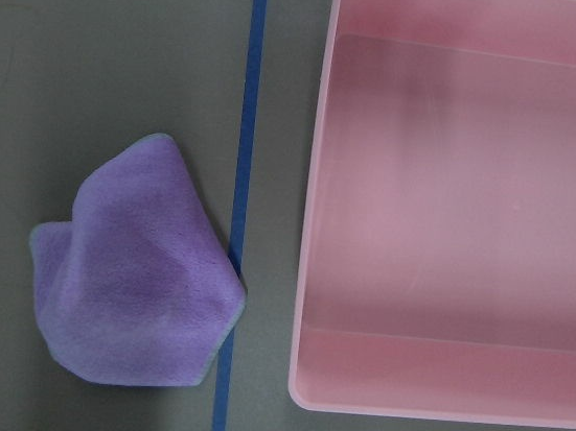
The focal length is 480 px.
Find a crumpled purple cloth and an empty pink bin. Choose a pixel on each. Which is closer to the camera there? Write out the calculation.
Crumpled purple cloth: at (140, 284), depth: about 28.9 cm
Empty pink bin: at (475, 200), depth: about 36.2 cm
Comparison: 28.9 < 36.2
Closer to the camera: crumpled purple cloth
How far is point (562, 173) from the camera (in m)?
0.367
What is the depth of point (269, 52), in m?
0.350
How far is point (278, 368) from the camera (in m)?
0.357
